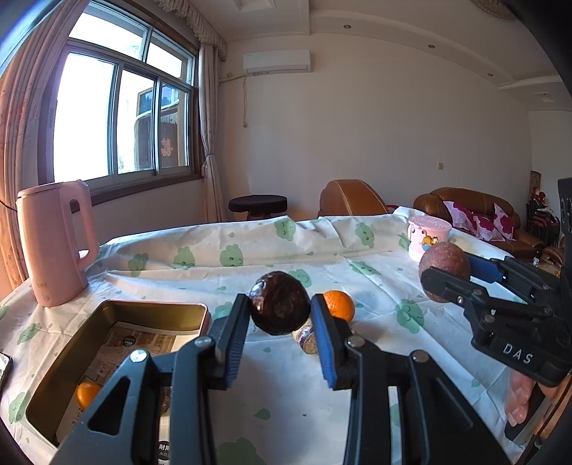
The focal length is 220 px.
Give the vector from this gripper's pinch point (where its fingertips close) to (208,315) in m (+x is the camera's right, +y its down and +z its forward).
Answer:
(-0.071, 0.035, 0.071)

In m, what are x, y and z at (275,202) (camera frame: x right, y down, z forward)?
(-0.037, -0.405, 2.053)

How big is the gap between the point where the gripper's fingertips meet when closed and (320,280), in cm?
22.5

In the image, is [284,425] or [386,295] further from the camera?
[386,295]

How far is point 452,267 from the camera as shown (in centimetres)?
12.0

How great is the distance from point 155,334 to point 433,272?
28.5 cm

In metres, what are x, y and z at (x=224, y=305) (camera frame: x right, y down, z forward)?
(-0.073, 0.080, 0.276)

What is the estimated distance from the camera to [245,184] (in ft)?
8.25

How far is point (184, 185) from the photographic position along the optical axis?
1.88m

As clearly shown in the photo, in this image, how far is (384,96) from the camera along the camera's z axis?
6.341 ft

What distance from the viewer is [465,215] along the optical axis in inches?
63.07

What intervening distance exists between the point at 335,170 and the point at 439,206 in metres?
1.28

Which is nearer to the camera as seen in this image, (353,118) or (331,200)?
(331,200)

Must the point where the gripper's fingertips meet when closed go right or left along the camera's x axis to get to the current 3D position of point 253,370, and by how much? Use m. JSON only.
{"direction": "left", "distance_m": 0.025}

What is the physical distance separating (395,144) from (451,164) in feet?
2.95

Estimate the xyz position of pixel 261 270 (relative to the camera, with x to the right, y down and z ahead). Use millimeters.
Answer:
(-32, 44, 376)

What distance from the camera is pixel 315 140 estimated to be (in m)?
2.25

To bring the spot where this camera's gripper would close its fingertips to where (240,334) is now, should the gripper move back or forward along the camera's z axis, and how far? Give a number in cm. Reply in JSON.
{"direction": "back", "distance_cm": 4.0}

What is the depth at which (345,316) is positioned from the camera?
0.723 ft

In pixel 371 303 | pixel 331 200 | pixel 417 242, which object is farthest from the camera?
pixel 331 200

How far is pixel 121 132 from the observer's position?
1.10 meters

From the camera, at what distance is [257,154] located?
7.807 feet

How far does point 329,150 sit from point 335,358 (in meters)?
2.53

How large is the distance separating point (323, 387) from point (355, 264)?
26.5 centimetres

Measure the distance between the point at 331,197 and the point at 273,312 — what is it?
5.466 feet

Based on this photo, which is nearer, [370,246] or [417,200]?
[370,246]

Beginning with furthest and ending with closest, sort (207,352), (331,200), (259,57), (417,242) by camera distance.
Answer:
(259,57) > (331,200) > (417,242) > (207,352)
